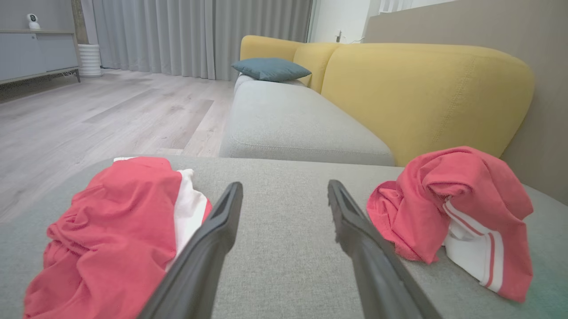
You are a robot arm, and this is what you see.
[request] Let me know the depth of the spot at pixel (338, 52).
(A) 1.38 metres (B) 1.93 metres
[reply] A
[request] Kindly provide the distance between the yellow backrest at (421, 89) and the spot at pixel (136, 120).
(A) 3.72 metres (B) 1.71 metres
[reply] B
[request] the depth at the teal pillow at (270, 69)?
(A) 2.93 metres (B) 1.59 metres
[reply] B
[request] Is the spot at pixel (136, 120) nearer to the camera than the yellow backrest at (421, 89), or the other way round?
(A) the yellow backrest at (421, 89) (B) the spot at pixel (136, 120)
[reply] A
[request] what is distance of the spot at pixel (129, 151) to the camera
(A) 0.77 metres (B) 0.53 metres (C) 1.12 metres
[reply] C
